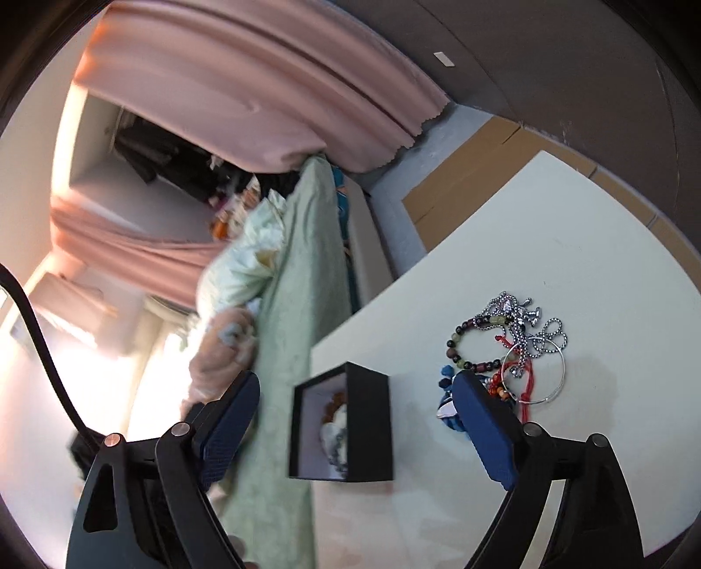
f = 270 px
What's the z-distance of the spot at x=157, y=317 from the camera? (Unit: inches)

81.5

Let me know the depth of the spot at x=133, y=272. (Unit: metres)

1.773

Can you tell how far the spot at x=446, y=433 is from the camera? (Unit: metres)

0.202

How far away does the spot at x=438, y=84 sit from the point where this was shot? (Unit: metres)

1.135

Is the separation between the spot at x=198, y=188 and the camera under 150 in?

Yes.

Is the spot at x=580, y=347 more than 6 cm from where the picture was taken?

Yes.

